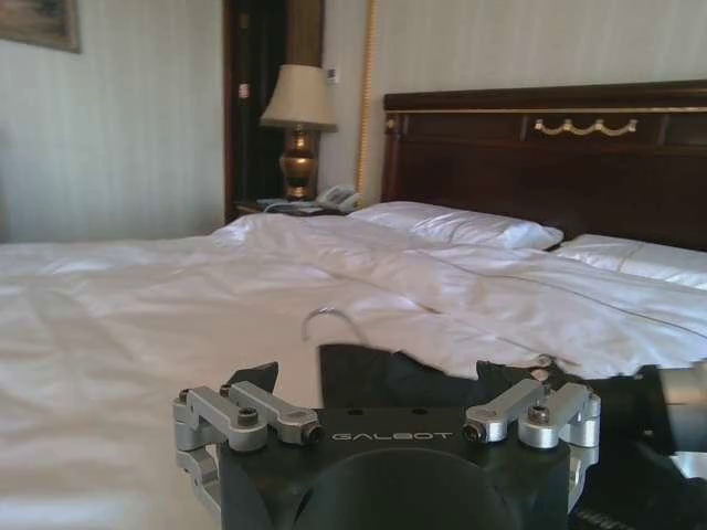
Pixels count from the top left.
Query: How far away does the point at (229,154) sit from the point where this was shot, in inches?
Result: The camera is 139.7 inches from the point at (229,154).
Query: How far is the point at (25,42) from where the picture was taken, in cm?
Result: Approximately 254.9 centimetres.
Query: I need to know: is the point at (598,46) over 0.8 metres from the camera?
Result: Yes
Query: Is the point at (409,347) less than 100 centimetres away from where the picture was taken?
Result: Yes
